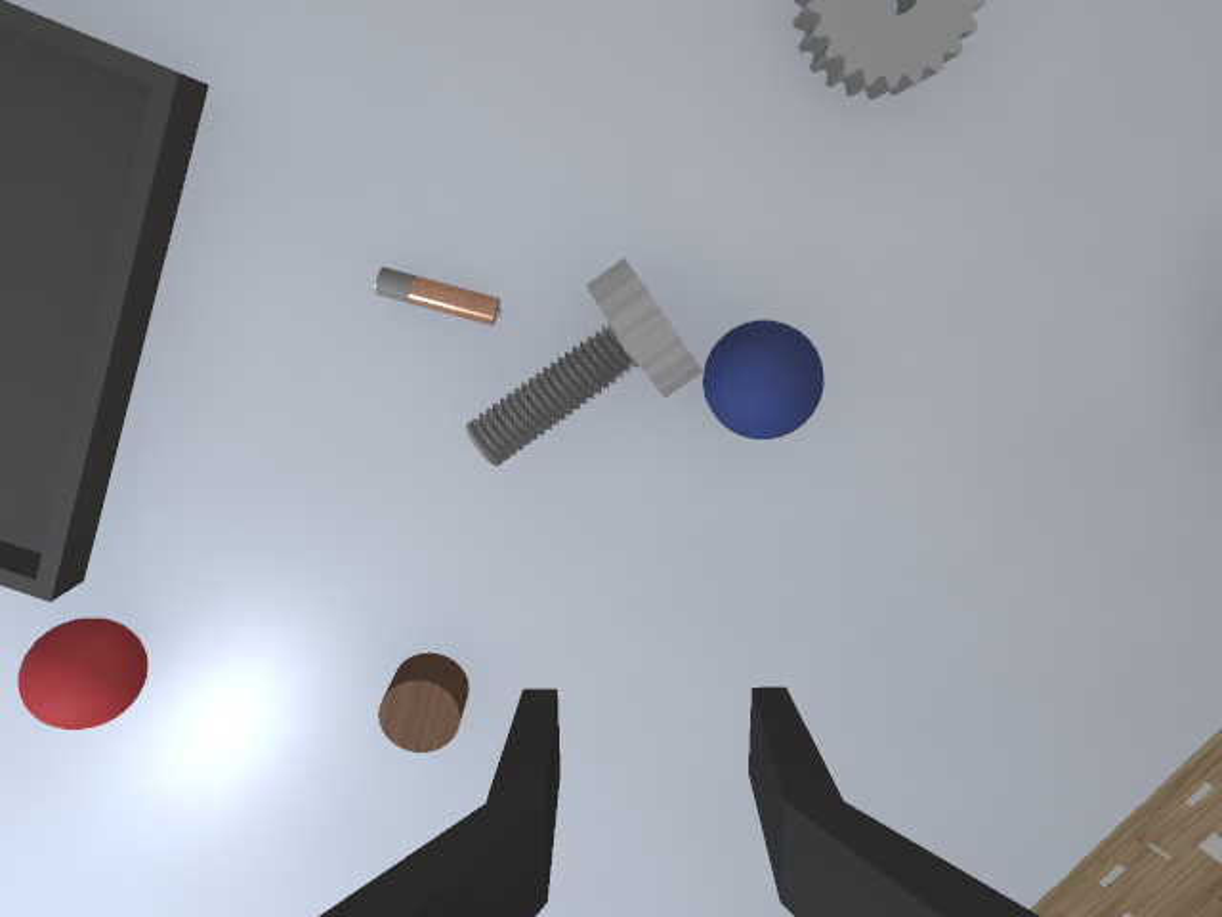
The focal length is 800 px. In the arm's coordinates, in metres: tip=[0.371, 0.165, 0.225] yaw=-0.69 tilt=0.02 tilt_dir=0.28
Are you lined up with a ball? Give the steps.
Ball: pixel (762, 379)
Going straight down, the gripper lands at: (625, 456)
Gap right in the picture ≈ 0.045 m
Gap up in the picture ≈ 0.037 m
Picture right, in the arm's axes = (cos(yaw), sin(yaw)) = (cos(-0.69), sin(-0.69)) = (0.771, -0.637)
Picture up, in the arm's axes = (-sin(yaw), cos(yaw)) = (0.637, 0.771)
Move = gap right × picture right + gap up × picture up = 0.045 × (0.771, -0.637) + 0.037 × (0.637, 0.771) = (0.058, 0.000) m
New position = tip + move = (0.371, 0.165) + (0.058, 0.000) = (0.429, 0.165) m
Distance to move = √(0.058² + 0.000²) = 0.058 m
Lined up (within 0.02 m)? 0.058 ≥ 0.02, so no
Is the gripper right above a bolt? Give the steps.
Bolt: pixel (590, 367)
Going straight down, the gripper lands at: (625, 456)
Gap right in the picture ≈ -0.012 m
Gap up in the picture ≈ 0.040 m
Picture right, in the arm's axes = (cos(yaw), sin(yaw)) = (cos(-0.69), sin(-0.69)) = (0.771, -0.637)
Picture up, in the arm's axes = (-sin(yaw), cos(yaw)) = (0.637, 0.771)
Move = gap right × picture right + gap up × picture up = -0.012 × (0.771, -0.637) + 0.040 × (0.637, 0.771) = (0.016, 0.038) m
New position = tip + move = (0.371, 0.165) + (0.016, 0.038) = (0.387, 0.203) m
Distance to move = √(0.016² + 0.038²) = 0.041 m
Lined up (within 0.02 m)? 0.041 ≥ 0.02, so no
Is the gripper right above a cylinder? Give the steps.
Cylinder: pixel (424, 703)
Going straight down, the gripper lands at: (625, 456)
Gap right in the picture ≈ -0.081 m
Gap up in the picture ≈ -0.095 m
Picture right, in the arm's axes = (cos(yaw), sin(yaw)) = (cos(-0.69), sin(-0.69)) = (0.771, -0.637)
Picture up, in the arm's axes = (-sin(yaw), cos(yaw)) = (0.637, 0.771)
Move = gap right × picture right + gap up × picture up = -0.081 × (0.771, -0.637) + (-0.095) × (0.637, 0.771) = (-0.123, -0.022) m
New position = tip + move = (0.371, 0.165) + (-0.123, -0.022) = (0.248, 0.143) m
Distance to move = √((-0.123)² + (-0.022)²) = 0.125 m
Lined up (within 0.02 m)? 0.125 ≥ 0.02, so no
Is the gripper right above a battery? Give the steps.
Battery: pixel (438, 297)
Going straight down, the gripper lands at: (625, 456)
Gap right in the picture ≈ -0.069 m
Gap up in the picture ≈ 0.063 m
Picture right, in the arm's axes = (cos(yaw), sin(yaw)) = (cos(-0.69), sin(-0.69)) = (0.771, -0.637)
Picture up, in the arm's axes = (-sin(yaw), cos(yaw)) = (0.637, 0.771)
Move = gap right × picture right + gap up × picture up = -0.069 × (0.771, -0.637) + 0.063 × (0.637, 0.771) = (-0.013, 0.093) m
New position = tip + move = (0.371, 0.165) + (-0.013, 0.093) = (0.358, 0.258) m
Distance to move = √((-0.013)² + 0.093²) = 0.094 m
Lined up (within 0.02 m)? 0.094 ≥ 0.02, so no
